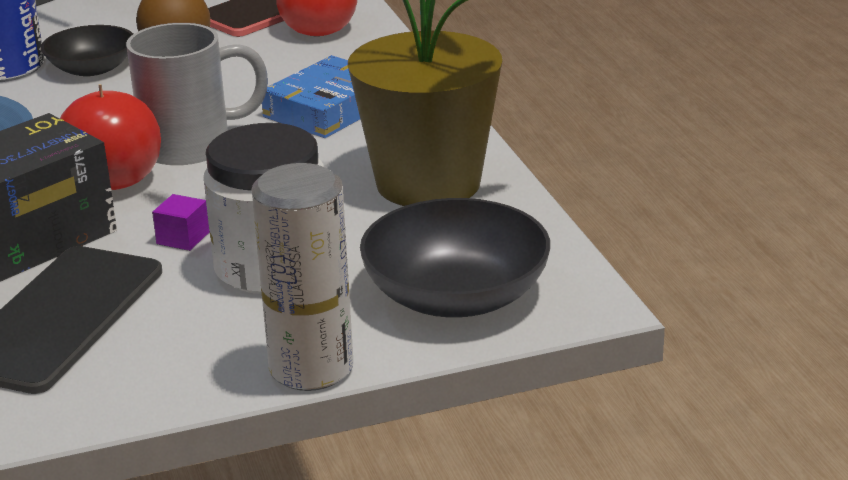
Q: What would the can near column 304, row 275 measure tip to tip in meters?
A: 0.140
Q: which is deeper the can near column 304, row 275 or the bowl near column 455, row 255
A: bowl
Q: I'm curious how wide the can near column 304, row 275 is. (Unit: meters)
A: 0.051
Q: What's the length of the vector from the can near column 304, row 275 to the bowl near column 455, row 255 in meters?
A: 0.193
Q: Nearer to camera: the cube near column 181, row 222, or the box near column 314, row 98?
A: cube
